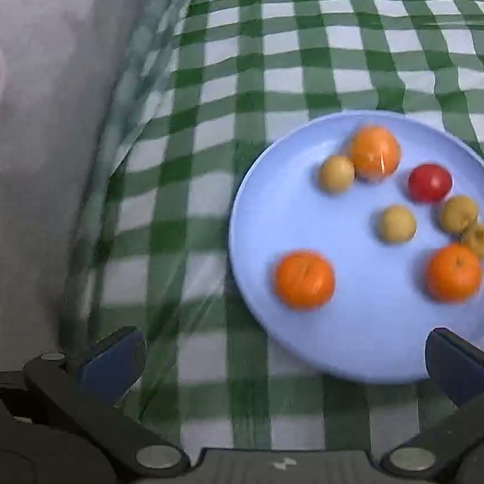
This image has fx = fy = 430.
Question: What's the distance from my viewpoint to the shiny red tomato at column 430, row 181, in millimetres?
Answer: 291mm

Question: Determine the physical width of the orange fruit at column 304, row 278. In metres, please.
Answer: 0.036m

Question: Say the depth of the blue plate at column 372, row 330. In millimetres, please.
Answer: 263mm

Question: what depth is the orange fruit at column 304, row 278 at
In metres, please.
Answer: 0.254m

